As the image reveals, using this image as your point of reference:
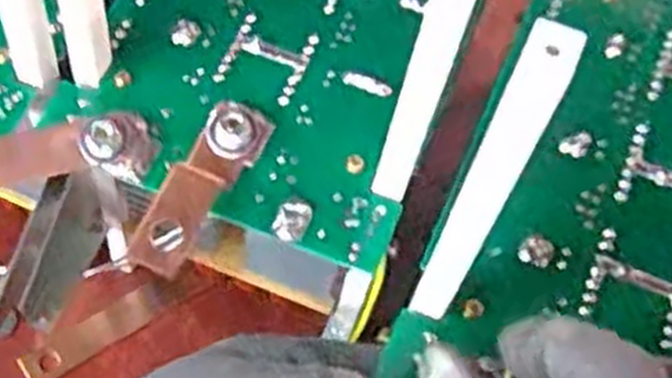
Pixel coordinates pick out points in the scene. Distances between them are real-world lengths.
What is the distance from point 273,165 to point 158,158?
41mm

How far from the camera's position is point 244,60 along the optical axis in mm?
345

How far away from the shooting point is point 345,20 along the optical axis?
1.175 feet

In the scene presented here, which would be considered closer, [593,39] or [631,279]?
[631,279]

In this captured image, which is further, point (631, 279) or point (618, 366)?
point (631, 279)

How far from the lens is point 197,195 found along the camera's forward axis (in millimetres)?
307

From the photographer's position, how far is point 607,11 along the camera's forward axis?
1.226 ft

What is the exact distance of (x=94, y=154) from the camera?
0.314 metres

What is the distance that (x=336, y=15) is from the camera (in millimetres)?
359

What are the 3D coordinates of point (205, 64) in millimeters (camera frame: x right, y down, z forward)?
(-48, -46, 342)

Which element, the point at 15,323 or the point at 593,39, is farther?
the point at 15,323

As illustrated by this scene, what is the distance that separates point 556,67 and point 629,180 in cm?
15.0

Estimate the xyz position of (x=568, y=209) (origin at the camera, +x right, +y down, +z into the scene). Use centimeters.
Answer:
(7.7, 0.7, 32.8)

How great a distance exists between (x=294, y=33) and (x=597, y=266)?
0.135m

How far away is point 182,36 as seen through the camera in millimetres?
346

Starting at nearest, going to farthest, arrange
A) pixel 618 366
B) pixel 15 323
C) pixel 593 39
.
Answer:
pixel 618 366 → pixel 593 39 → pixel 15 323

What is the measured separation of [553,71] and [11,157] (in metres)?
0.196

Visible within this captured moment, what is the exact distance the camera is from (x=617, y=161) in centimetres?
33.9

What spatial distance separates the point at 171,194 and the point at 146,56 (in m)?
0.065

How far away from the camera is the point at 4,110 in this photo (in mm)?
325

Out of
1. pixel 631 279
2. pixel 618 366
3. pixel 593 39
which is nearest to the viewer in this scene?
pixel 618 366

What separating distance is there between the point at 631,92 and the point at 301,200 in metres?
0.129

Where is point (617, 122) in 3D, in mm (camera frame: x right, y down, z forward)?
(98, -24, 347)
